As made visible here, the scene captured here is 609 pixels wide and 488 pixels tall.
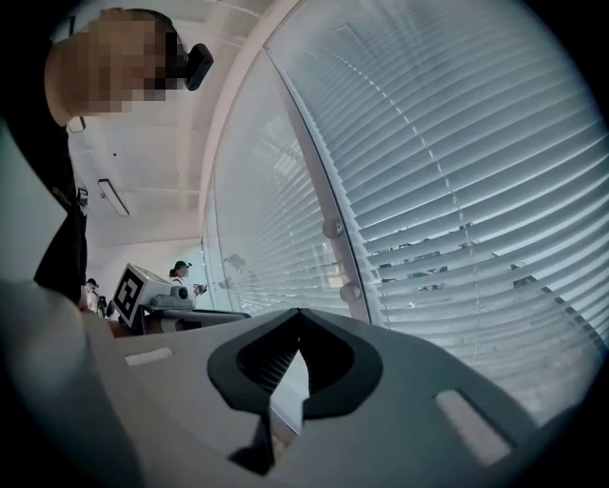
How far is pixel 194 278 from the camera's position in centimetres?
308.0

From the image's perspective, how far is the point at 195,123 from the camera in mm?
1520

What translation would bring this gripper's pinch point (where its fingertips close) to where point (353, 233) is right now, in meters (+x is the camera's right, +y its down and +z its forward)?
(0.106, -0.066, 0.170)

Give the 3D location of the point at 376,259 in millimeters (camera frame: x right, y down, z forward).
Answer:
(133, 35, 245)

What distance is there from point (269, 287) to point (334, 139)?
56.1 centimetres

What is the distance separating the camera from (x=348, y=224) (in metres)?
0.281

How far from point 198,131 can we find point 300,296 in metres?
2.838

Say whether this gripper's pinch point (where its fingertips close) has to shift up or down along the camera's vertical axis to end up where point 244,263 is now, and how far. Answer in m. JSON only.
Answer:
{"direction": "down", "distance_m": 0.078}

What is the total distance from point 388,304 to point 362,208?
18.7 centimetres

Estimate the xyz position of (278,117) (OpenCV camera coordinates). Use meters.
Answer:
(-0.092, -0.454, 0.434)

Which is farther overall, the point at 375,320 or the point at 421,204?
the point at 375,320

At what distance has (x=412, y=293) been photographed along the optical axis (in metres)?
0.200

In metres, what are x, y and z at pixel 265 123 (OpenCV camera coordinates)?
(-0.159, -0.496, 0.502)

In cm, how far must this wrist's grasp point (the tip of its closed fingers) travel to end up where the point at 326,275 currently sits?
25.0

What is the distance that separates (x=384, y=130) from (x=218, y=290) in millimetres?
2013

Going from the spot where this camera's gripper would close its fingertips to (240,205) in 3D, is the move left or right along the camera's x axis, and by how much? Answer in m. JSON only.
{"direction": "left", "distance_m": 0.344}

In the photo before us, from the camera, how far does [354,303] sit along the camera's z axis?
281mm

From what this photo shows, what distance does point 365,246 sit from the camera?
259 millimetres

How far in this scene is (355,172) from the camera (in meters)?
0.258

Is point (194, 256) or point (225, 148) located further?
point (194, 256)

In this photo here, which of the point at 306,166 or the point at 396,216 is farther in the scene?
the point at 306,166

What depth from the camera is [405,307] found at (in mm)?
208

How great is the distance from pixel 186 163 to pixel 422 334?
11.600ft

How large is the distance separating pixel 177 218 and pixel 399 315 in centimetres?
472.9

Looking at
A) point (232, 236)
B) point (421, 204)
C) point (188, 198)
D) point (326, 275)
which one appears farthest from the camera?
point (188, 198)

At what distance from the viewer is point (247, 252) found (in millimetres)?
720

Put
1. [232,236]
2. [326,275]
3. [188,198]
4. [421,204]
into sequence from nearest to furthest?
[421,204], [326,275], [232,236], [188,198]
